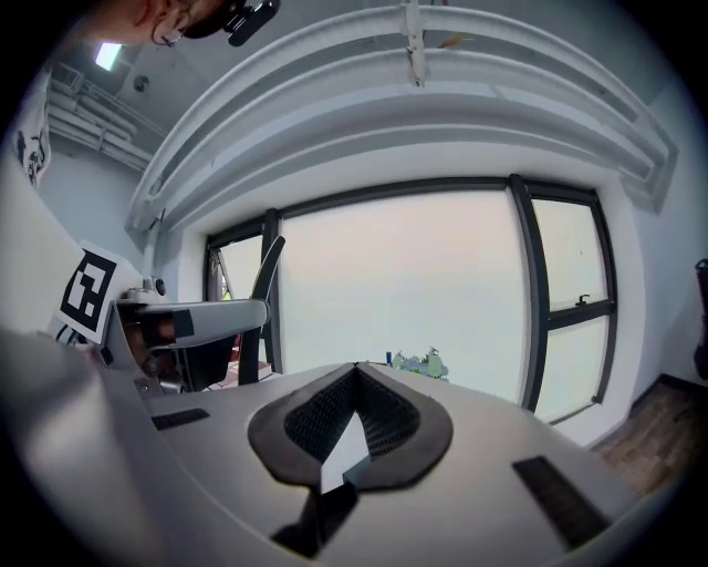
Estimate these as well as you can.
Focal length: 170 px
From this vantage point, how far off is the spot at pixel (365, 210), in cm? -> 101.0 cm or so.
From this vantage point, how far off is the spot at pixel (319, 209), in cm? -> 108.8 cm or so.
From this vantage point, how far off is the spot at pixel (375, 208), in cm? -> 99.5 cm or so.
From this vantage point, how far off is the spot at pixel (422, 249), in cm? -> 90.8 cm or so.
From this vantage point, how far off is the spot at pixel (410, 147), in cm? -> 63.0 cm or so.
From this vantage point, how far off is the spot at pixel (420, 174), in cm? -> 82.8 cm or so.
